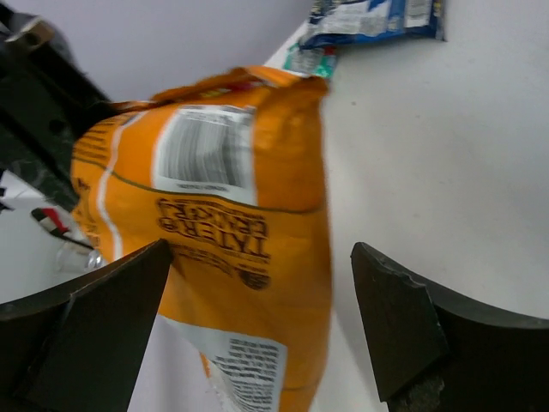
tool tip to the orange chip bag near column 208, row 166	0.046 meters
